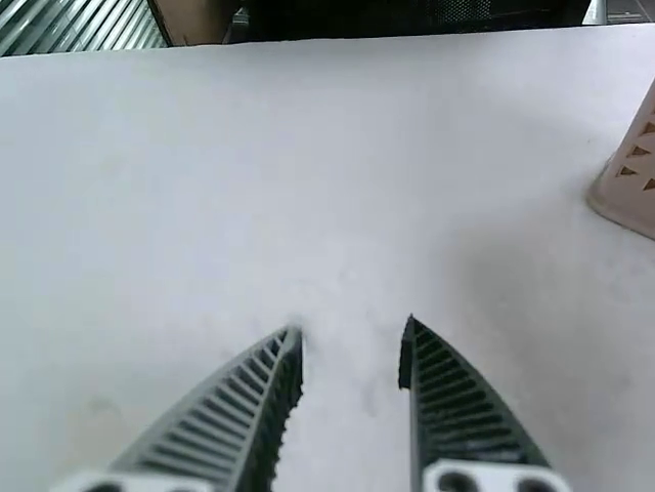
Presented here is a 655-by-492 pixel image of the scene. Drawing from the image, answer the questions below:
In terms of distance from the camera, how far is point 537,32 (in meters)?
0.410

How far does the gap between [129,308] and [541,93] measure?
0.337m

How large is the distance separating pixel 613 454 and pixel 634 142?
0.160 m

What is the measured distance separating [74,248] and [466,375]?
11.44 inches

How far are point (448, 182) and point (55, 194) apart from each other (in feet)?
0.946

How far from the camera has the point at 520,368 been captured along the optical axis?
236 millimetres

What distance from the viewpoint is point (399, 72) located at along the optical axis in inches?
15.60

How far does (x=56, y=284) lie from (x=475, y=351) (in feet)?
0.846

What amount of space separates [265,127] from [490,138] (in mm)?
173

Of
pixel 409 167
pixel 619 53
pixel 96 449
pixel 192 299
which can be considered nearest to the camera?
pixel 96 449

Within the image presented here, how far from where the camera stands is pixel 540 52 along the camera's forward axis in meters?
0.393

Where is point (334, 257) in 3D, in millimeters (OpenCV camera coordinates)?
(4, 7, 289)

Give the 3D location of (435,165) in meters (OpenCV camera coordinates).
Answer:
(0.076, -0.057, 0.328)

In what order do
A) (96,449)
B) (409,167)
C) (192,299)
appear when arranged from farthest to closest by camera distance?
(409,167), (192,299), (96,449)

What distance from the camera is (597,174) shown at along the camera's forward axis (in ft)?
1.012

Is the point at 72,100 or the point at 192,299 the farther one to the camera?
the point at 72,100

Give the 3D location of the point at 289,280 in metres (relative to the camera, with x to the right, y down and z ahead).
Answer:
(-0.024, 0.020, 0.282)

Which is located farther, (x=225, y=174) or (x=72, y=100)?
(x=72, y=100)

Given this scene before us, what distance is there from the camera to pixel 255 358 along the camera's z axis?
0.377 ft

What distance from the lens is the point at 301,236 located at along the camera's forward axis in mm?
301

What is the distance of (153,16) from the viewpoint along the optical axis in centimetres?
101.2

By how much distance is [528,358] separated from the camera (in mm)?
239

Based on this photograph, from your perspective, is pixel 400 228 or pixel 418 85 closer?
pixel 400 228
